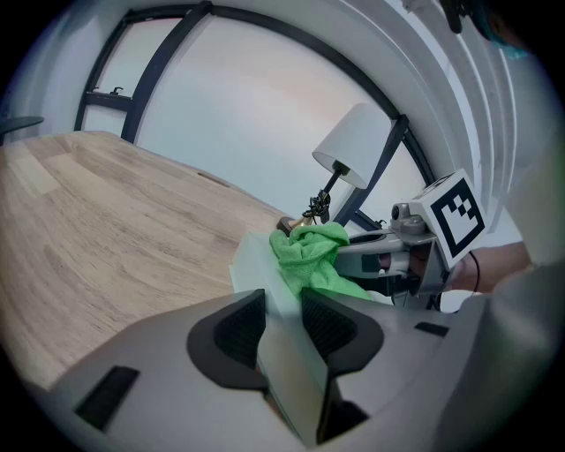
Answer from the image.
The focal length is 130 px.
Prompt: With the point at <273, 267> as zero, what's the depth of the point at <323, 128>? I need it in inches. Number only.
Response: 22.4

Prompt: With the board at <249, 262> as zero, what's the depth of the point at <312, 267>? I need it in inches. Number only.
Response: -0.8

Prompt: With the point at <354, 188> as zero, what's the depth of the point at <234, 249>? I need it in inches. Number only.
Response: -27.4

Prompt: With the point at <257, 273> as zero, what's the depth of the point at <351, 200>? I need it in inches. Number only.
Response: 29.7

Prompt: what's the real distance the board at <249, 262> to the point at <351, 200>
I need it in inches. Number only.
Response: 37.2

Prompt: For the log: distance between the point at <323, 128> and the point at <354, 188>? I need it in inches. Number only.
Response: 18.7

